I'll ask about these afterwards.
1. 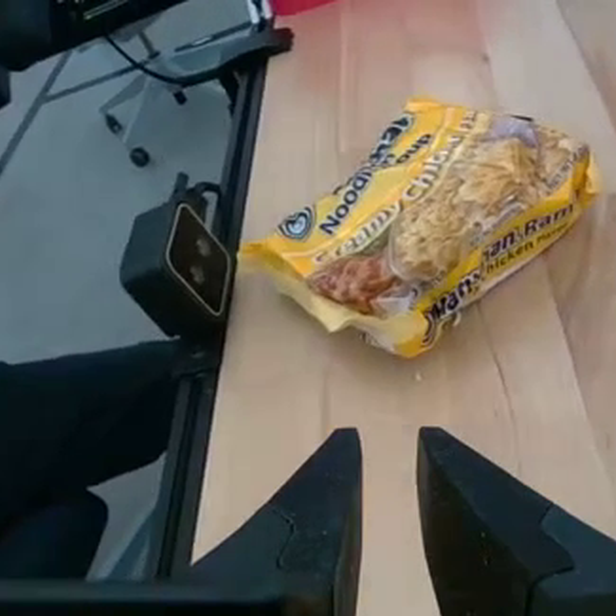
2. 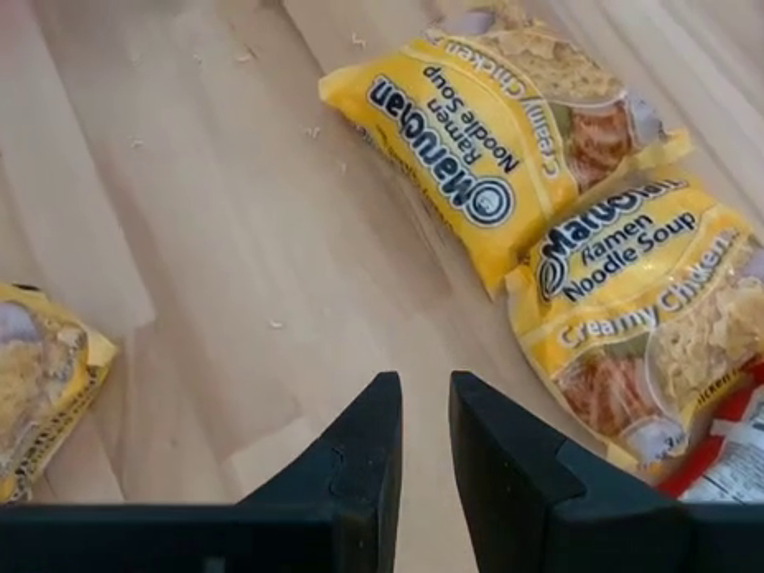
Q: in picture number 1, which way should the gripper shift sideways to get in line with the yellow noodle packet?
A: right
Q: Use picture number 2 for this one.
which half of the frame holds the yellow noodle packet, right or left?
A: right
